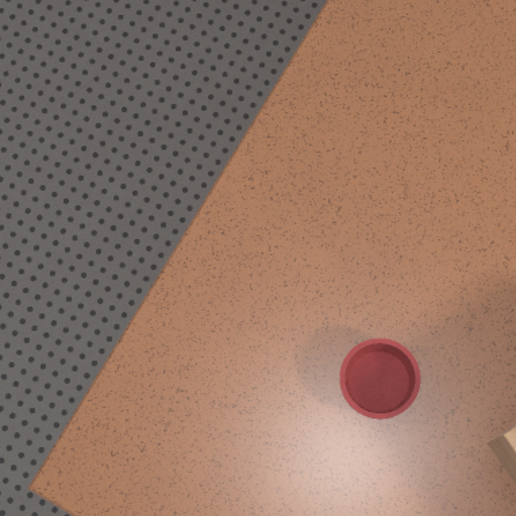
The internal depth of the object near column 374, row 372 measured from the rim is 19 mm.
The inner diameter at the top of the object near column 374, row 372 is 49 mm.
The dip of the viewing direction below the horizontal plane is 77 deg.
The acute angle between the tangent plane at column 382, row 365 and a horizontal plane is 0 deg.
